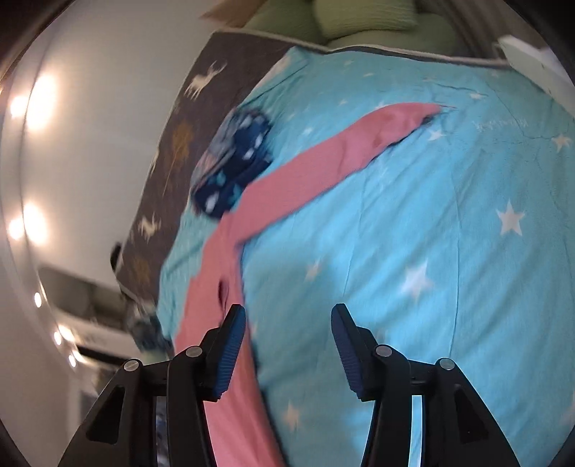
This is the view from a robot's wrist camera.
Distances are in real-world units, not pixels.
<question>Distance of the point at x=134, y=349 relative to the point at x=361, y=317? Reply in plain English.</question>
<answer>My estimate is 3544 mm.</answer>
<question>depth of the point at x=206, y=195
Reply in plain English.</question>
<answer>Maybe 428 mm.</answer>
<question>Which is closer to the camera if you compare the point at x=116, y=201 and the point at x=361, y=317? Reply in plain English.</question>
<answer>The point at x=361, y=317 is nearer the lens.</answer>
<question>How far is the point at x=169, y=371 away from the point at x=206, y=195? Reply in plain English.</question>
<answer>Around 422 mm.</answer>
<question>Could you check if the point at x=169, y=371 is closer to the camera than 100 mm?</question>
<answer>yes</answer>
<question>Would you say the point at x=211, y=208 or the point at x=134, y=349 is farther from the camera? Reply in plain English.</question>
<answer>The point at x=134, y=349, by depth.</answer>
<question>Taking depth into account, what's the distance between the point at x=116, y=201 and the point at x=211, y=208? Reply in plain English.</question>
<answer>Approximately 1264 mm.</answer>
<question>distance camera the point at x=280, y=223
Reply in plain English.</question>
<answer>Maybe 261 mm.</answer>
